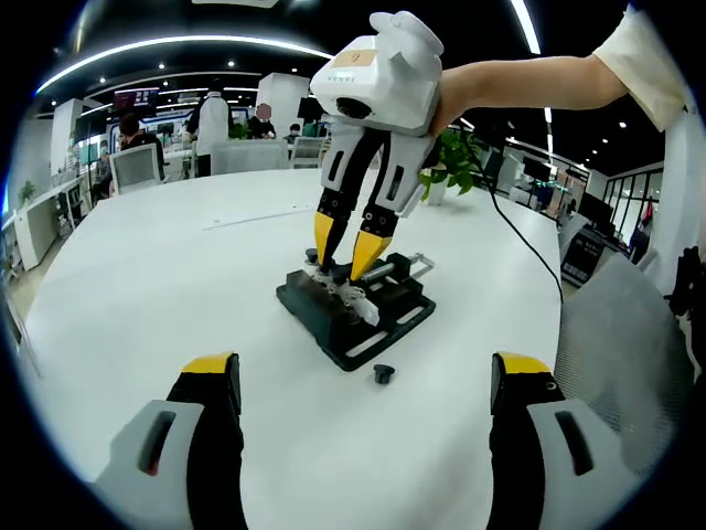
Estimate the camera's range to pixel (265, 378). It's 16.5 cm away.
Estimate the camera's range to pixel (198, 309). It's 21.2 cm away.
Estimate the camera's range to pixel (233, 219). It's 44.8 cm away.
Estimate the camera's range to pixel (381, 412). It's 15.4 cm away.
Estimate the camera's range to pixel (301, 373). It's 17.7 cm away.
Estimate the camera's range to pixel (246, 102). It's 466.5 cm away.
